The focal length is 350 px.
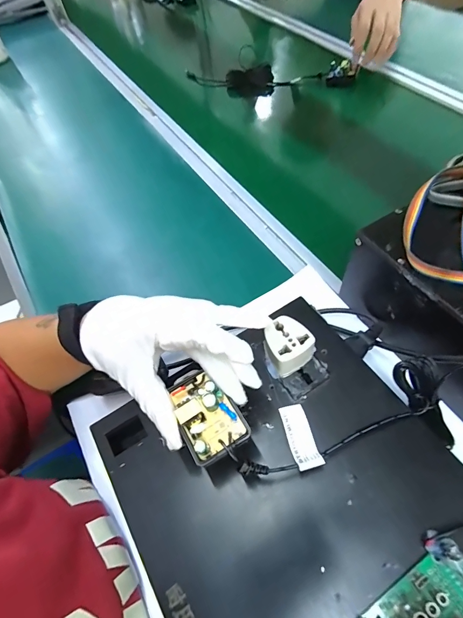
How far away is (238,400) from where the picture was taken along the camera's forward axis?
237mm

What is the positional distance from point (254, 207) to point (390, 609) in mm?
456

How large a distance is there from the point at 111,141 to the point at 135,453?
0.58 meters

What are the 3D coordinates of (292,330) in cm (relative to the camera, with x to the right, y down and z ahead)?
(5.1, 1.8, 28.5)

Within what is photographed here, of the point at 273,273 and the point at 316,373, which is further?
the point at 273,273

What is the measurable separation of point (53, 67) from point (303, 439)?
1.00 meters

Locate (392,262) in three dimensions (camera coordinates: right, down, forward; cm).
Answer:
(13.8, -3.9, 29.5)

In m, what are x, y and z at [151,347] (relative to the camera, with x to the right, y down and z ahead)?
(-0.054, 0.026, 0.236)

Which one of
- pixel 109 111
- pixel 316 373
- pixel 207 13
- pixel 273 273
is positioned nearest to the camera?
pixel 316 373

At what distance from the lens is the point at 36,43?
89.8 cm

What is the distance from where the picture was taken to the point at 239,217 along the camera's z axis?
1.685ft

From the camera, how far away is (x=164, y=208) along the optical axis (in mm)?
562

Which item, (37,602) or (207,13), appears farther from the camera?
(207,13)

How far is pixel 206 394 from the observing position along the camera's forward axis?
0.748ft

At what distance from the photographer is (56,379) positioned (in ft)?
1.12

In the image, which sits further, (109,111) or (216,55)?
(216,55)

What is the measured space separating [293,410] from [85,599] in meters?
0.18

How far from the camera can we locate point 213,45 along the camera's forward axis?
108.9cm

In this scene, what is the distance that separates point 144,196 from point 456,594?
595mm

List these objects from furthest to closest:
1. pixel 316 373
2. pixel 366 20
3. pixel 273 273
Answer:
1. pixel 366 20
2. pixel 273 273
3. pixel 316 373

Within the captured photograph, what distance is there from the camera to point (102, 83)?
0.75 meters

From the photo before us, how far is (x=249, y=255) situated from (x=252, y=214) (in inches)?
2.40

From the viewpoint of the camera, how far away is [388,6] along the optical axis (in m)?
0.59
